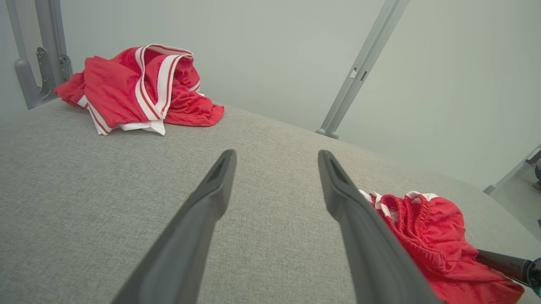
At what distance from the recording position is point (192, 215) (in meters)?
0.071

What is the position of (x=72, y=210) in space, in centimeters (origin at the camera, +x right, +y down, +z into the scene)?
(-18.3, 6.1, 18.0)

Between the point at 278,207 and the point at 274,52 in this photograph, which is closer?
the point at 278,207

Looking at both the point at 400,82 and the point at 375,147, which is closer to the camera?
the point at 400,82

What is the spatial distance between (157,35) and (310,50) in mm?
483

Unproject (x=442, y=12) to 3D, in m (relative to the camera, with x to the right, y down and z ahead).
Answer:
(0.525, -0.407, 0.599)

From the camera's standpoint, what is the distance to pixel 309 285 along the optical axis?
7.70 inches

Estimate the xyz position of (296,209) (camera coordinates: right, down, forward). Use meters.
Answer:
(0.032, 0.082, 0.259)

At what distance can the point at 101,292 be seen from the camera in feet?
0.477

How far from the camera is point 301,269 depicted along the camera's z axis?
0.671ft

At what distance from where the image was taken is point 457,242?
0.238 meters

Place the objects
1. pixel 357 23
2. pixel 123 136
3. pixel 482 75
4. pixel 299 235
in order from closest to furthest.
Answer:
pixel 299 235
pixel 123 136
pixel 357 23
pixel 482 75

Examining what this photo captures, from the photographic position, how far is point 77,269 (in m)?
0.150

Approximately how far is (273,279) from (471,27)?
3.004ft

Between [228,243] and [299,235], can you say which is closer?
[228,243]

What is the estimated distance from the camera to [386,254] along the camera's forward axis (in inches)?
2.32

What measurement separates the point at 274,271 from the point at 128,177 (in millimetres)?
185

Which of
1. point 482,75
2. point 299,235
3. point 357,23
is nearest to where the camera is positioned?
point 299,235

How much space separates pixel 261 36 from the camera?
63.2cm

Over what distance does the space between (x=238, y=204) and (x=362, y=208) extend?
0.606 feet

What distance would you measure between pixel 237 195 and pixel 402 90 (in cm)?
74.7

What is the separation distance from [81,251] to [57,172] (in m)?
0.098

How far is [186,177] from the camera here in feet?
0.808
